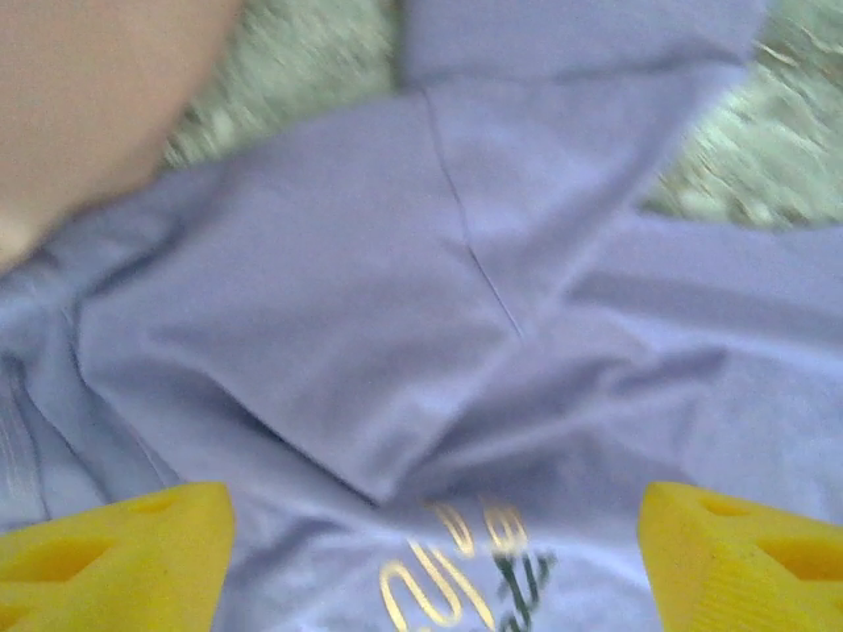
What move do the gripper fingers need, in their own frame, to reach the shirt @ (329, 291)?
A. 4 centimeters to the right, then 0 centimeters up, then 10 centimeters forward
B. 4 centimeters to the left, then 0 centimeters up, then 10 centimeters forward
B
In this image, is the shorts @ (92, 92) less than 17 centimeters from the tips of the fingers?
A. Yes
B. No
A
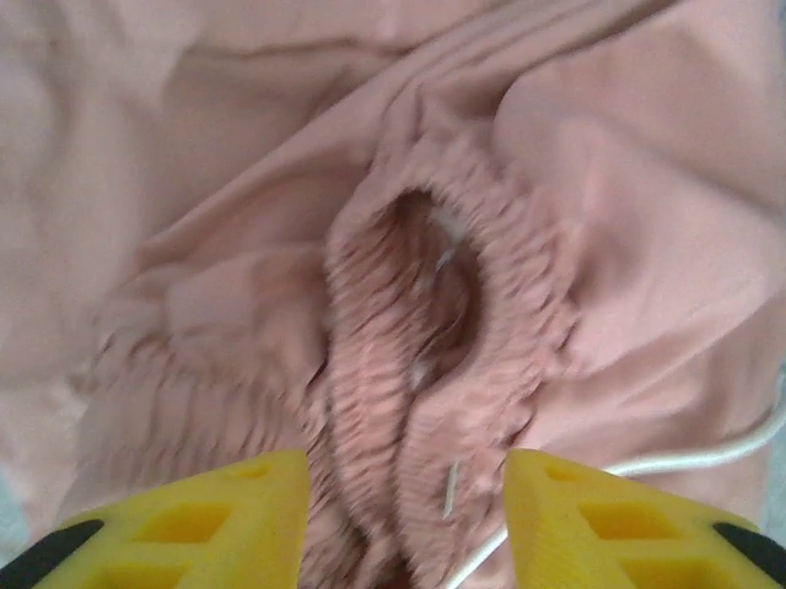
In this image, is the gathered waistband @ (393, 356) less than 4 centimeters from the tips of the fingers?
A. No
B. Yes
A
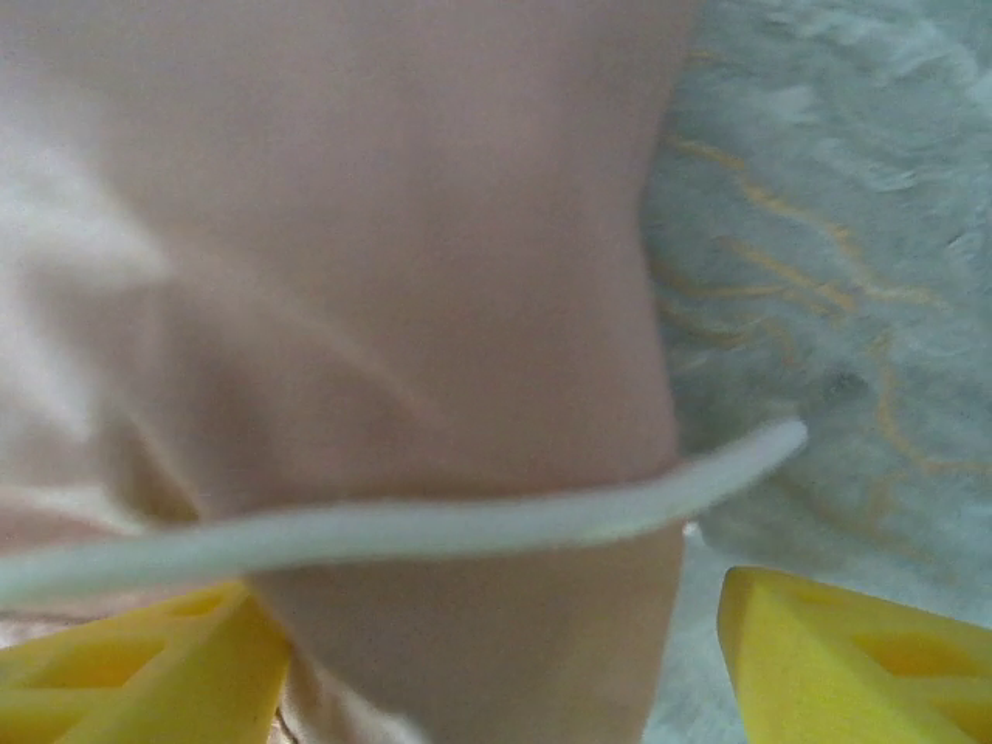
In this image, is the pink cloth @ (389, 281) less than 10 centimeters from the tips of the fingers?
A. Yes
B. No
A
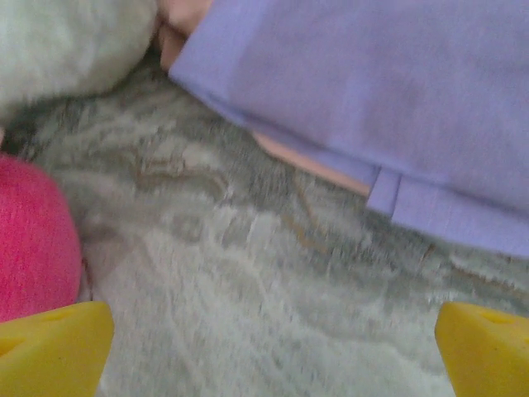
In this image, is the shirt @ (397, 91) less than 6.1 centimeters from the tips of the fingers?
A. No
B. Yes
A
